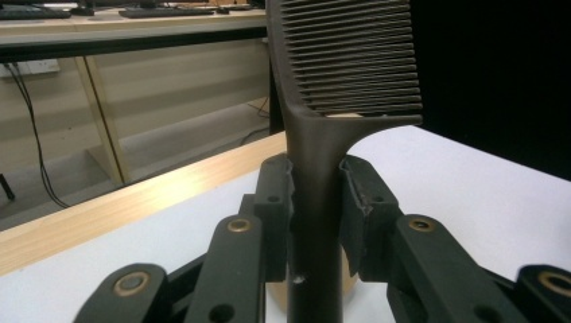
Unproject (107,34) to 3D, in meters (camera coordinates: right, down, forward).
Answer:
(-0.546, -0.389, 0.885)

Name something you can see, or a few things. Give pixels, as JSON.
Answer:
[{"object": "dark comb", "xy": [317, 195]}]

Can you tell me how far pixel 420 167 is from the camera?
44.5 cm

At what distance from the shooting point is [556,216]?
1.187ft

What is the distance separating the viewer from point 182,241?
11.82 inches

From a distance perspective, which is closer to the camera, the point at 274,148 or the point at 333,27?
the point at 333,27

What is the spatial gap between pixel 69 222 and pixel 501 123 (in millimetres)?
947

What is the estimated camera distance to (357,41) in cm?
8.9

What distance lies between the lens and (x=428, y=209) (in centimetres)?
36.2

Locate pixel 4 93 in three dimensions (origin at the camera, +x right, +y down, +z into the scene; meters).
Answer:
(-0.974, -0.236, 1.007)

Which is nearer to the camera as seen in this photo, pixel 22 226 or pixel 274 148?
pixel 22 226

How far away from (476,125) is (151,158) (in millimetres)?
1573

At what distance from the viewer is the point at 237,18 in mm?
1428

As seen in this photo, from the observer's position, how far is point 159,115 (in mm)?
1448

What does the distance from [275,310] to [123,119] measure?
136.0cm

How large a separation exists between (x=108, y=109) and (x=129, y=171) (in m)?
0.405

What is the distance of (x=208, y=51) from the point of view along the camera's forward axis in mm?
1465

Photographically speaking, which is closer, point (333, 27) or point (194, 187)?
point (333, 27)
